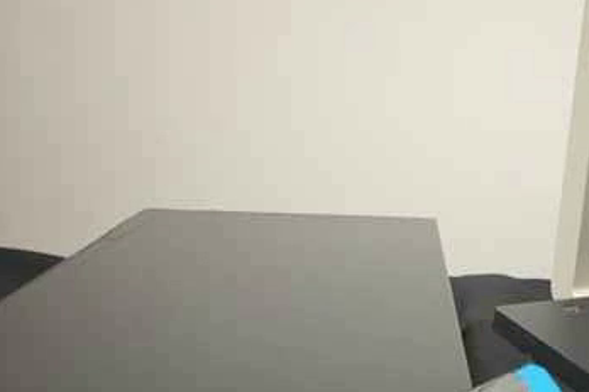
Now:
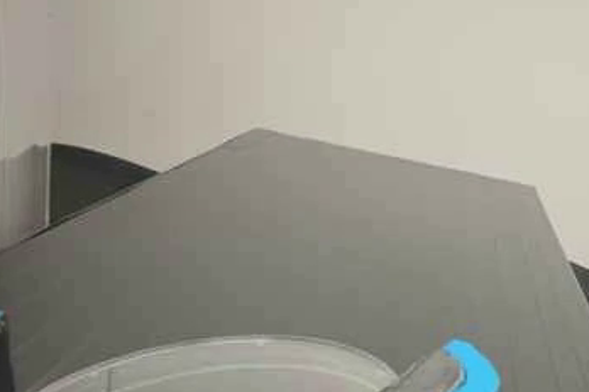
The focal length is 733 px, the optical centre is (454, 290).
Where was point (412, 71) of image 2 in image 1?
[313, 115]
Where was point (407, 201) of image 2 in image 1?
[292, 264]
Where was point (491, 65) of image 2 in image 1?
[390, 96]
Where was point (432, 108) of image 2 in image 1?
[340, 148]
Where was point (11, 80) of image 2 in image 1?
out of view
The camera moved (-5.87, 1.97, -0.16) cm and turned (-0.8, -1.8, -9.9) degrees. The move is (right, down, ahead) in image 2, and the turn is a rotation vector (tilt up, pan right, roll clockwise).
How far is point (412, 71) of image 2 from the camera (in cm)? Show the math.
In image 1: (313, 115)
Lens distortion: small
Corrected for the turn = (313, 115) rotated by (0.8, 1.8, 9.9) degrees = (369, 85)
Shift in x = 369 - 412 = -43 px
Pixels from centre = 369 - 454 = -85 px
Depth = (focal length × move right - pixels from centre × move ahead) / shift = (733 × (-5.87) - (-85) × (-0.16)) / (-43) = (-4302.71 - 13.6) / (-43) = -4316.31 / (-43) = 100.4 cm
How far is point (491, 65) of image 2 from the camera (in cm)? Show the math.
In image 1: (390, 96)
Lens distortion: small
Corrected for the turn = (390, 96) rotated by (0.8, 1.8, 9.9) degrees = (448, 79)
Shift in x = 448 - 491 = -43 px
Pixels from centre = 448 - 454 = -6 px
Depth = (focal length × move right - pixels from centre × move ahead) / shift = (733 × (-5.87) - (-6) × (-0.16)) / (-43) = (-4302.71 - 0.96) / (-43) = -4303.67 / (-43) = 100.1 cm
